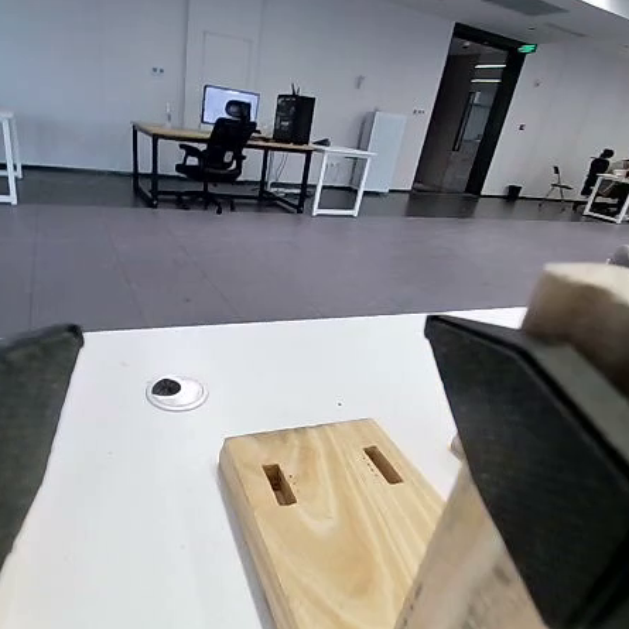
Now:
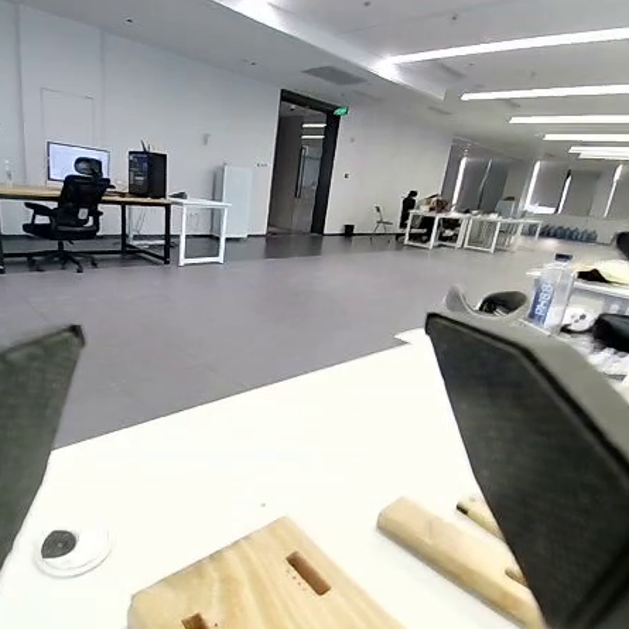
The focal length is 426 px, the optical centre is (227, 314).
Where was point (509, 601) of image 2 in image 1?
hidden
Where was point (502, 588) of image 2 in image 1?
hidden
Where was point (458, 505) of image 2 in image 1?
hidden
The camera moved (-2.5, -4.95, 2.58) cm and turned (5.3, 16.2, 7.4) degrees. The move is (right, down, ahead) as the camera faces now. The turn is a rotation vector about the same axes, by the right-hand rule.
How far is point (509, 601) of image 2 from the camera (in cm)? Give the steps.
Match in image 1: hidden, so can't triangulate
Estimated depth ~ 29.3 cm
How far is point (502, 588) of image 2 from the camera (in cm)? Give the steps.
Match in image 1: hidden, so can't triangulate
Estimated depth ~ 29.8 cm
